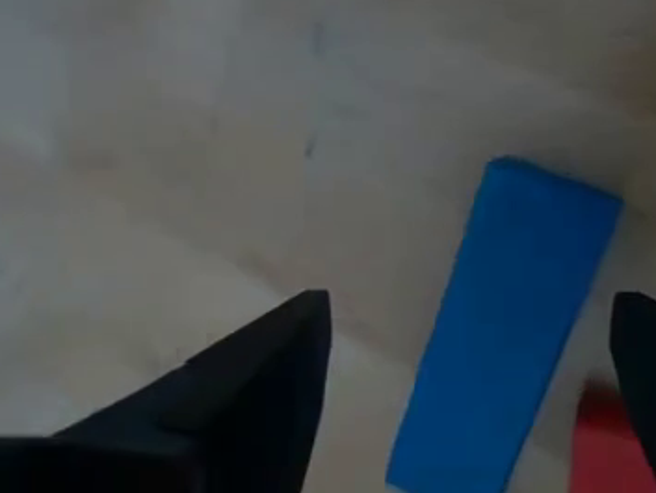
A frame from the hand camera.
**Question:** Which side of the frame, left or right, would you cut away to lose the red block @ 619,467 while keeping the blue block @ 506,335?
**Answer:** right

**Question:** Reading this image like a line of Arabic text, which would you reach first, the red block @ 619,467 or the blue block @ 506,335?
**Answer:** the red block

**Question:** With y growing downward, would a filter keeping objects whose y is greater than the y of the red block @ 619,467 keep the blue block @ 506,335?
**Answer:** no

